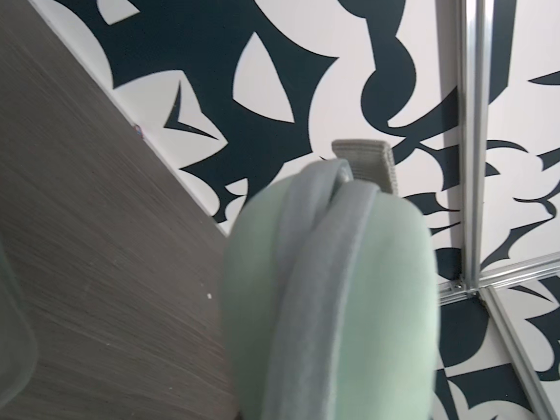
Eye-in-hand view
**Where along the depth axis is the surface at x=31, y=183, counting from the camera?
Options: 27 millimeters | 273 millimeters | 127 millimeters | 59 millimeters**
273 millimeters

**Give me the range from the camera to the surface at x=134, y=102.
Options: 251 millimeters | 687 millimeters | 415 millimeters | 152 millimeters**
415 millimeters

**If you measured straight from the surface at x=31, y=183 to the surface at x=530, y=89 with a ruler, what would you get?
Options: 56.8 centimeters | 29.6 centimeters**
56.8 centimeters

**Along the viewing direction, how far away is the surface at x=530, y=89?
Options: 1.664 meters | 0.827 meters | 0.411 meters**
0.411 meters

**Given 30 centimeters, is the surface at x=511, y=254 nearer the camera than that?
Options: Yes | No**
No

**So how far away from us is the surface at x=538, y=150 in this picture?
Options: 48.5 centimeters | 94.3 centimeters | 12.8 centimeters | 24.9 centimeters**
48.5 centimeters

